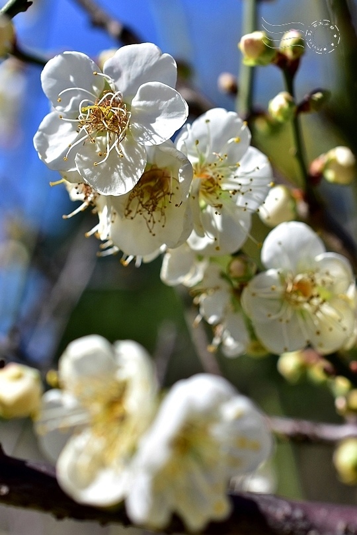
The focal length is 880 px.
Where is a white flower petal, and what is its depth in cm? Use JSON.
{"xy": [215, 136], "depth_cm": 12.7}
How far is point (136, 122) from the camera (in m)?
0.12
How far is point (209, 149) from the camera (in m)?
0.13
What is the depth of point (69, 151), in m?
0.12
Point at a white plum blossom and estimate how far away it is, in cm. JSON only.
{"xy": [97, 416], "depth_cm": 15.3}
